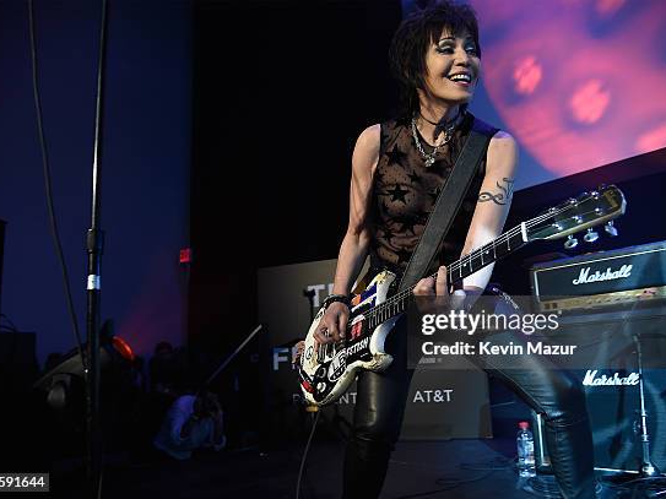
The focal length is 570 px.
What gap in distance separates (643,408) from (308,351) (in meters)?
1.95

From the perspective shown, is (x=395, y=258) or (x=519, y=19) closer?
(x=395, y=258)

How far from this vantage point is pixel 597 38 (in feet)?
12.6

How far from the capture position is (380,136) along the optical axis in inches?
87.5

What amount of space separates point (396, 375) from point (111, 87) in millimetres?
5897

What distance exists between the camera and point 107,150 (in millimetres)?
6457

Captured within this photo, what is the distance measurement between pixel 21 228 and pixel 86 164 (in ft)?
3.26

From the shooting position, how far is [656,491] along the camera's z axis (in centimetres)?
280

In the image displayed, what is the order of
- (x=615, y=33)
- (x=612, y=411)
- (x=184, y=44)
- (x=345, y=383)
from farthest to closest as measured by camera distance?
(x=184, y=44)
(x=615, y=33)
(x=612, y=411)
(x=345, y=383)

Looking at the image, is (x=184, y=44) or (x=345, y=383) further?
(x=184, y=44)

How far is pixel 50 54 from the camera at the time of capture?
5742mm

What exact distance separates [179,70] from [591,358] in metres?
6.29

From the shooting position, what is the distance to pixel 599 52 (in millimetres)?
3826

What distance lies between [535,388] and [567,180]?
3.11 metres

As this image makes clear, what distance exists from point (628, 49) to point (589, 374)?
2113mm

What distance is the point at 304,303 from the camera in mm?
5418

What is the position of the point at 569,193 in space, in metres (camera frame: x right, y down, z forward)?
(1.83, -0.44, 4.39)

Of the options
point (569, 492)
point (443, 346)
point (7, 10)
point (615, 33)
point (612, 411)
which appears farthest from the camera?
point (7, 10)

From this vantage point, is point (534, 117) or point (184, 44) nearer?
point (534, 117)

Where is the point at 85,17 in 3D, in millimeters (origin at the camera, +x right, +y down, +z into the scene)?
(-2639, -2470, 6114)

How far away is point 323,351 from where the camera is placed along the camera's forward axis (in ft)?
7.13

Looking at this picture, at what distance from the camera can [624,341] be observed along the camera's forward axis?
10.3 ft

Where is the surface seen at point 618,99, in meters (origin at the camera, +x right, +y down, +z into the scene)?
(1.87, -0.98, 3.70)
